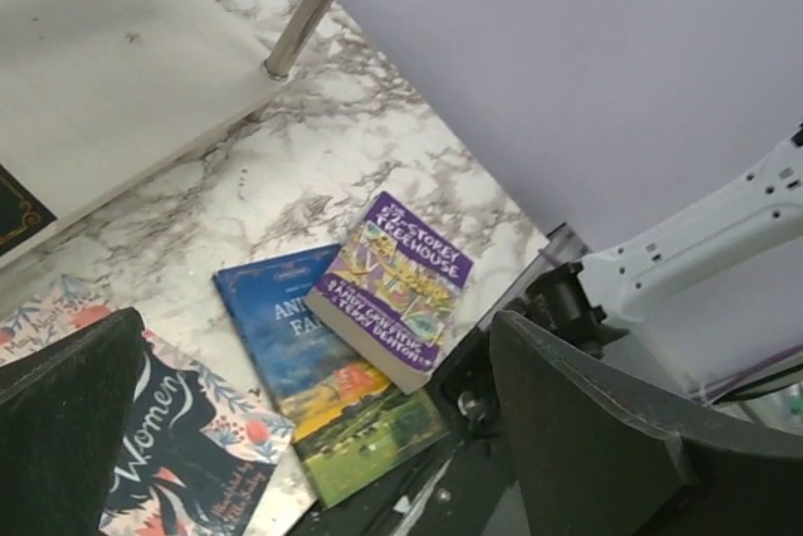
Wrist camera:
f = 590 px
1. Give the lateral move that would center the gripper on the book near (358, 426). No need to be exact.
About 2 centimeters right, I think.
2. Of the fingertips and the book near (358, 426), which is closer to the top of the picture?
The fingertips are closer to the top edge than the book near (358, 426).
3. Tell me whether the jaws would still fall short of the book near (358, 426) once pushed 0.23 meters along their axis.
no
